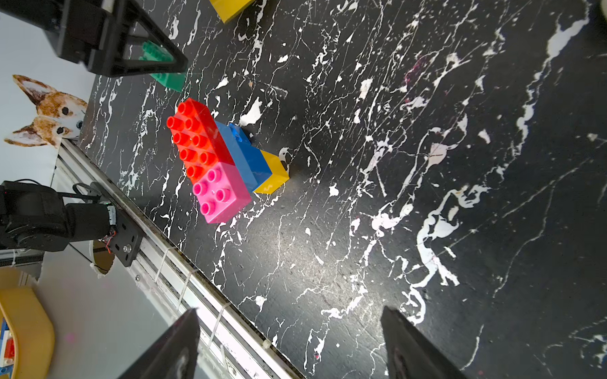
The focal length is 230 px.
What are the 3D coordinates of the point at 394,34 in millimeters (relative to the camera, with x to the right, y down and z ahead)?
(91, -145, 234)

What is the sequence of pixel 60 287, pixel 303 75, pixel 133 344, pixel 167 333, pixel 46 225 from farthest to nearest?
pixel 60 287 > pixel 133 344 > pixel 46 225 > pixel 303 75 > pixel 167 333

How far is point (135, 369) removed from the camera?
0.194ft

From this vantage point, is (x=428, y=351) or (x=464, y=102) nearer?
(x=428, y=351)

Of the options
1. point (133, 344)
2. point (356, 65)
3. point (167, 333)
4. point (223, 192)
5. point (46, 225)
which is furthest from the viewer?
point (133, 344)

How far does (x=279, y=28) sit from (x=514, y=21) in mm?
236

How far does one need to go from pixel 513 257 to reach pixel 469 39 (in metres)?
0.174

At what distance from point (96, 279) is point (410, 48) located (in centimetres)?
63.9

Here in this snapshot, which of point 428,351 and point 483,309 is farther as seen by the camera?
point 483,309

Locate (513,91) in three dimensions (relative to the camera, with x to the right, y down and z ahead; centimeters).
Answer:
(16.9, -7.4, 19.3)

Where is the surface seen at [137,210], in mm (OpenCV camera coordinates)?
(-315, 37, 416)

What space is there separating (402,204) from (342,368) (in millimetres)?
167

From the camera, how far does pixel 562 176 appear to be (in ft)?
0.584

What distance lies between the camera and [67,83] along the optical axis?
1.690ft

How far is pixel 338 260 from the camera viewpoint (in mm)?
243

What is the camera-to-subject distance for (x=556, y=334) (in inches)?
6.83

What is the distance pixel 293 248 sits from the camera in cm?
26.5

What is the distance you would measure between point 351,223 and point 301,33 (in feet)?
0.728

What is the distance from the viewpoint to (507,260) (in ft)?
0.614

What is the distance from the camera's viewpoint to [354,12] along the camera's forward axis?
0.254 meters

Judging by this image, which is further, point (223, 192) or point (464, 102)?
point (464, 102)

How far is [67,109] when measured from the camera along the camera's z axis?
533mm

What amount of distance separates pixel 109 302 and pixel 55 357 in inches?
10.37
